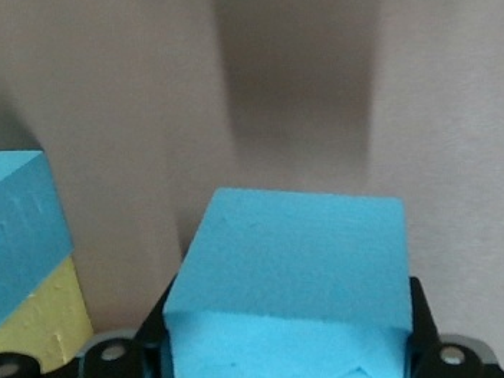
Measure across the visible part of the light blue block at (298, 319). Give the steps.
True span ≈ 5.6 cm
Opposite edges: (165, 319), (411, 319)
Span in the image = 411 − 165 = 246 px
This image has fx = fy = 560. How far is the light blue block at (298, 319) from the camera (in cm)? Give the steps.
Distance = focal length × true span / span in the image = 560 × 5.6 / 246 = 12.7 cm
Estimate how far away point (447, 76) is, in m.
0.233
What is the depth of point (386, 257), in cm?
14.5
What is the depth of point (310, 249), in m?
0.146
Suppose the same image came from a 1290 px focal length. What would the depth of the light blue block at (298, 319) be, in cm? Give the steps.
Distance = focal length × true span / span in the image = 1290 × 5.6 / 246 = 29.4 cm
